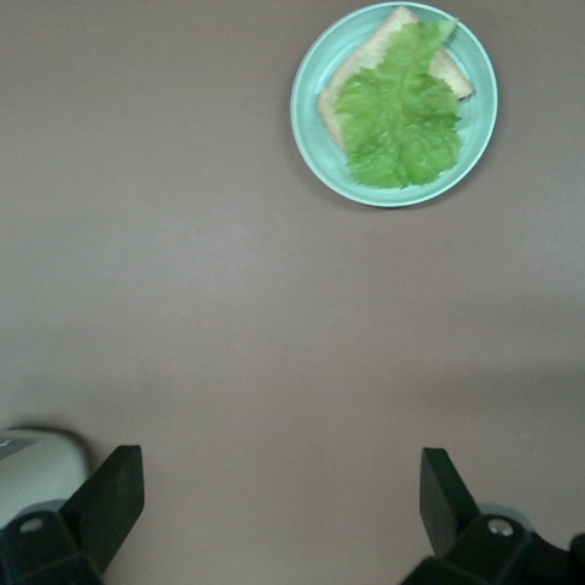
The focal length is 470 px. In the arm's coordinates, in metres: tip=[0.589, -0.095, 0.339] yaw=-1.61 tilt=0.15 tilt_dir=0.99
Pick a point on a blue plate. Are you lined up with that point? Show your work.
Blue plate: at (333, 48)
Going straight down, the gripper lands at: (343, 352)
Gap right in the picture ≈ -0.003 m
Gap up in the picture ≈ 0.311 m
Picture right, in the arm's axes = (cos(yaw), sin(yaw)) = (cos(-1.61), sin(-1.61)) = (-0.039, -0.999)
Picture up, in the arm's axes = (-sin(yaw), cos(yaw)) = (0.999, -0.039)
Move = gap right × picture right + gap up × picture up = -0.003 × (-0.039, -0.999) + 0.311 × (0.999, -0.039) = (0.311, -0.009) m
Target = tip + move = (0.589, -0.095) + (0.311, -0.009) = (0.900, -0.104) m
Distance to move = √(0.311² + (-0.009)²) = 0.311 m
Lined up (within 0.02 m)? 0.311 ≥ 0.02, so no
